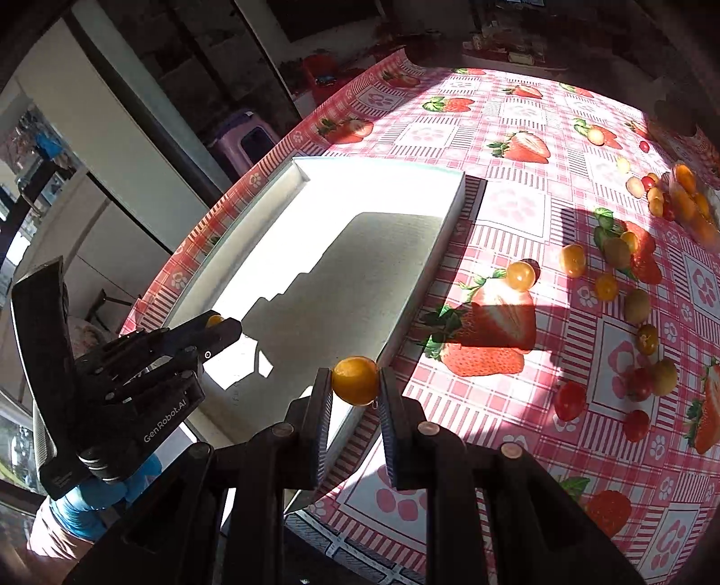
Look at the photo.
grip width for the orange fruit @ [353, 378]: 20 mm
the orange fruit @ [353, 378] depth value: 112 mm
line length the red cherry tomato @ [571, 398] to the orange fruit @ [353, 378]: 132 mm
